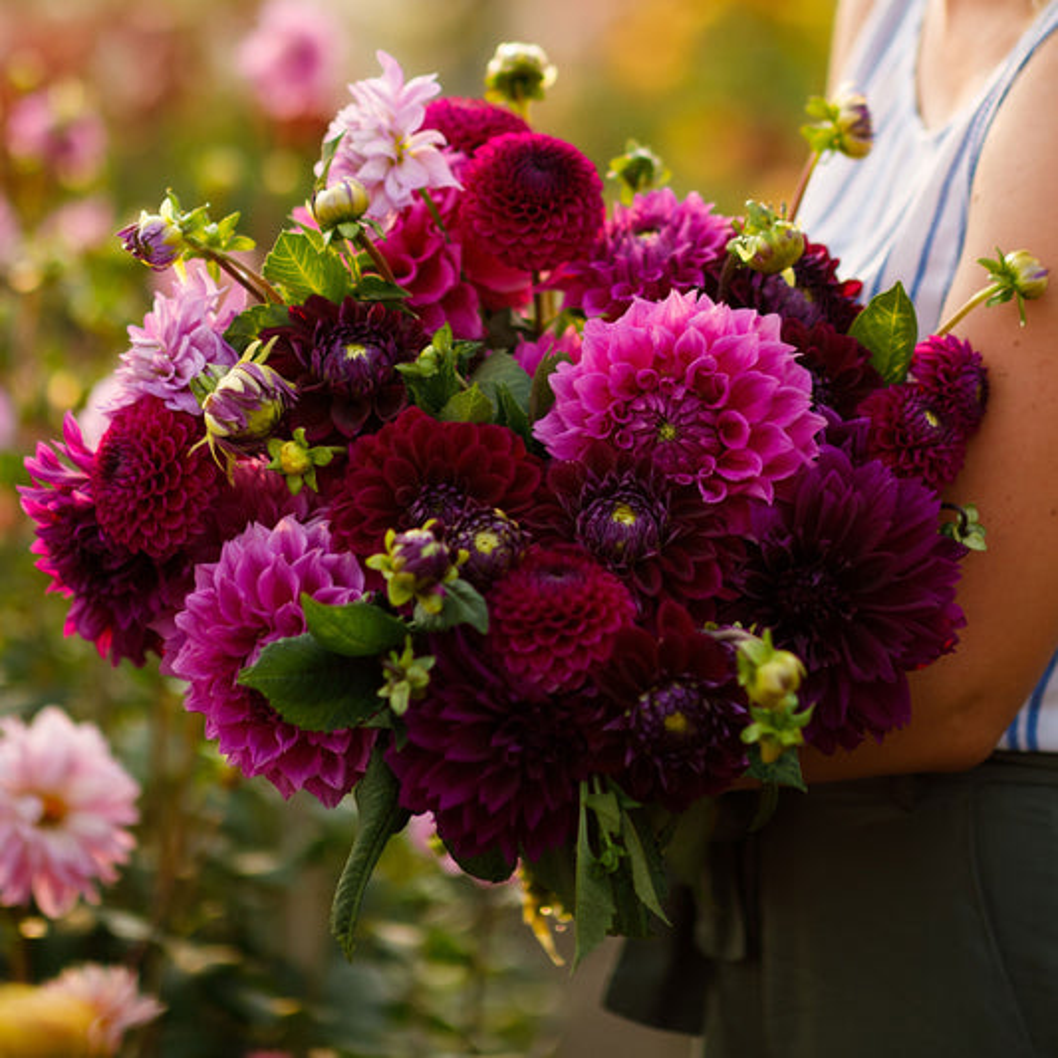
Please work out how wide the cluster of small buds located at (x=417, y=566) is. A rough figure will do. 3 cm
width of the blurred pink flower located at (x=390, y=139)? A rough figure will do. 5 cm
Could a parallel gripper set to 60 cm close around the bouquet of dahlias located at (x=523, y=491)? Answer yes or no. yes
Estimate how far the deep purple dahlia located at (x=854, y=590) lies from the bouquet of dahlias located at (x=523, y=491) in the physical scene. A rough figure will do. 15 cm
